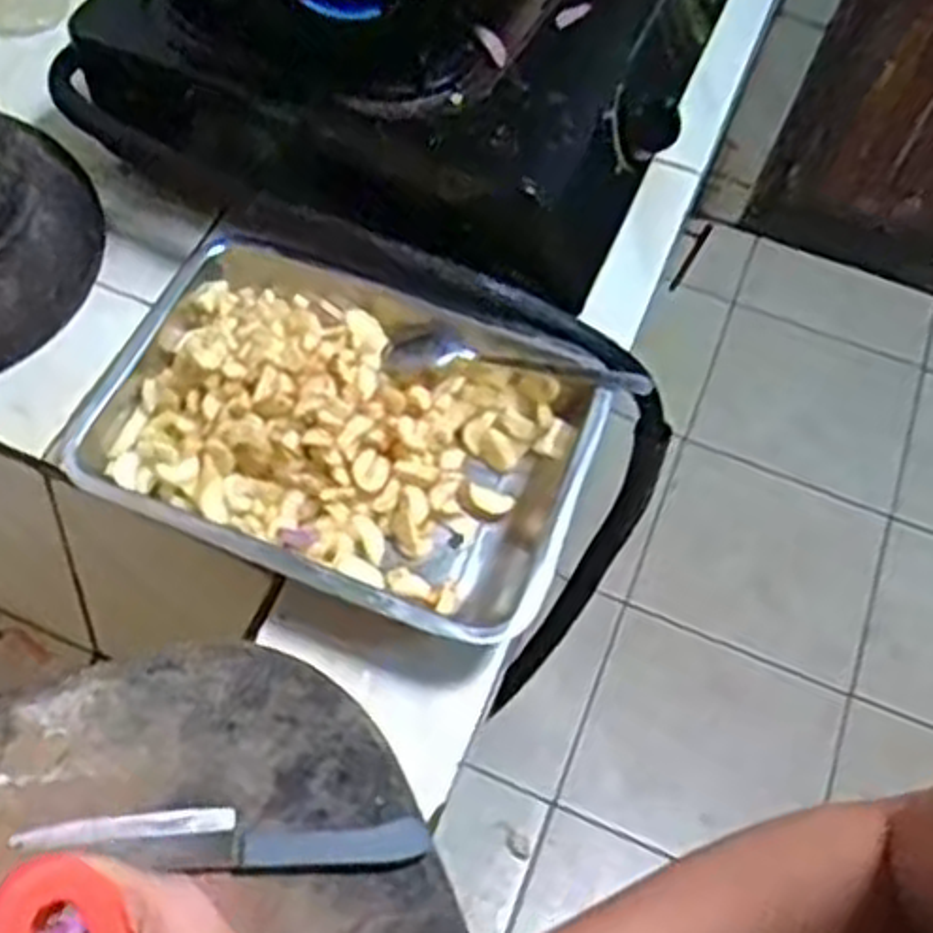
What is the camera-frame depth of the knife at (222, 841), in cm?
52.1
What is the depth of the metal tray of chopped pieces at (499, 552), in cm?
68.8
